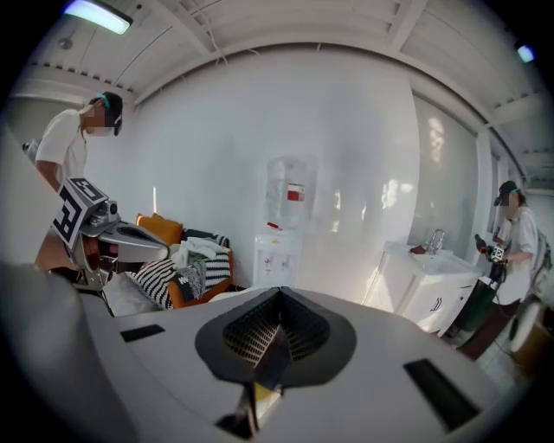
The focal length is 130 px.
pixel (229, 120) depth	0.999 m
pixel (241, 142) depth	1.015 m
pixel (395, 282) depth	0.741 m
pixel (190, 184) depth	1.194 m
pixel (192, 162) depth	1.150 m
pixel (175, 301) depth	0.597 m
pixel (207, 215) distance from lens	1.206 m
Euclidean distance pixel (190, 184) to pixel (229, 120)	0.755 m
